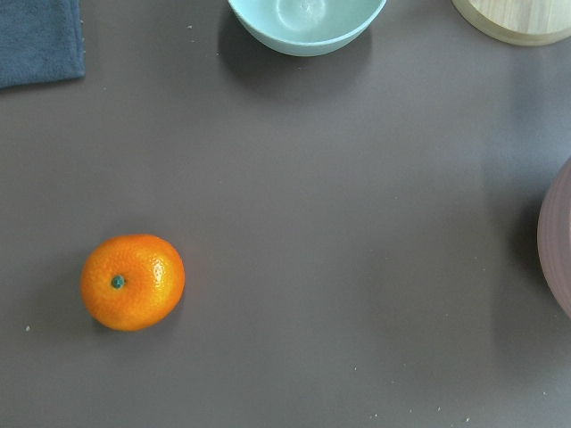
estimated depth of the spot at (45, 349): 333 millimeters
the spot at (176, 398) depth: 330 millimeters
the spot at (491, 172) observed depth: 355 millimeters
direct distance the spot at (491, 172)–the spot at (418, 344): 159 millimeters
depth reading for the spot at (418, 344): 337 millimeters
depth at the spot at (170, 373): 332 millimeters
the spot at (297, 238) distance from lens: 347 millimeters
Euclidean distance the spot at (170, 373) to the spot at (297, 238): 149 millimeters
